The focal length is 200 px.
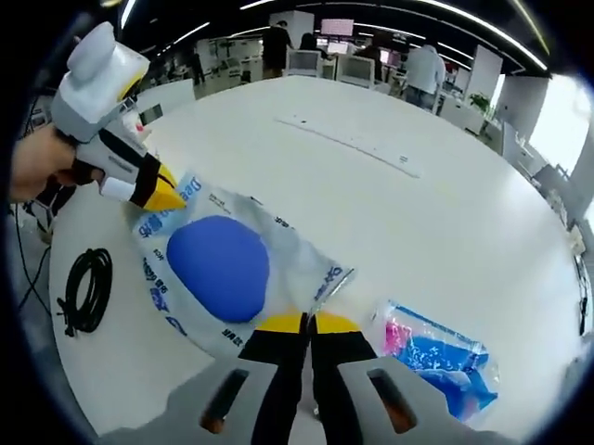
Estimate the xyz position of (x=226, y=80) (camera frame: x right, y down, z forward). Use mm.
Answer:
(-1940, -3666, 3615)

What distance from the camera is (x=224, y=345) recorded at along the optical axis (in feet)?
0.349

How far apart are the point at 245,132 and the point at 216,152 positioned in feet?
0.257

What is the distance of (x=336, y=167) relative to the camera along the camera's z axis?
9.82 inches

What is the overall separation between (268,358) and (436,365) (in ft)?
0.433

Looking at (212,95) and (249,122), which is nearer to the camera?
(249,122)

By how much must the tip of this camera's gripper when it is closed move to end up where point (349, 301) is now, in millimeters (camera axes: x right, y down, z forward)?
(23, 2, 13)

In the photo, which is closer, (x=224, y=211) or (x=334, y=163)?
(x=224, y=211)

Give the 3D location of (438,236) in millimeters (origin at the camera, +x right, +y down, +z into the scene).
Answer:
(150, 11, 184)

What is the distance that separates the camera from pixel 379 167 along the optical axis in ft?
0.848

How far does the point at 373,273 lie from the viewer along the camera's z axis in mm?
157

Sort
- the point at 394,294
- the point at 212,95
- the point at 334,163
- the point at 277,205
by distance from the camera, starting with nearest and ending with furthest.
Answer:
1. the point at 394,294
2. the point at 277,205
3. the point at 334,163
4. the point at 212,95

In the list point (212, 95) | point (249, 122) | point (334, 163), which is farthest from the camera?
point (212, 95)

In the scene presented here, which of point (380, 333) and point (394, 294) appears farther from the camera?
point (394, 294)

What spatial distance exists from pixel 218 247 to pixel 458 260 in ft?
0.784

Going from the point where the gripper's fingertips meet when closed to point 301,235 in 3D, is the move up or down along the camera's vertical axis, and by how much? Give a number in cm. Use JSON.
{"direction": "up", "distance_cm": 4.8}

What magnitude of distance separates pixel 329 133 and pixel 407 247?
24.4 centimetres

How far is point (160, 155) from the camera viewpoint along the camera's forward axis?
0.916 feet

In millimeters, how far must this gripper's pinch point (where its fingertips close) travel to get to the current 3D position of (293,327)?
41

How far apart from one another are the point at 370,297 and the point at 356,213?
8.9 cm

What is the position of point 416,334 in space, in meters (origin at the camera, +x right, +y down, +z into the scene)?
(0.088, 0.085, 0.120)

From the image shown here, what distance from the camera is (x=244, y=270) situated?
0.142 m

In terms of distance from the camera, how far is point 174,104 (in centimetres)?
133.0

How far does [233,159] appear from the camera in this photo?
256mm

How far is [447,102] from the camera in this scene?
1626mm

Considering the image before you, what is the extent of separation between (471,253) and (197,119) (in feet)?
1.968

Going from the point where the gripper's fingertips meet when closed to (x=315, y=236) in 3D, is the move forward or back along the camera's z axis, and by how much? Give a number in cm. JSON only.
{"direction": "forward", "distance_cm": 5.0}
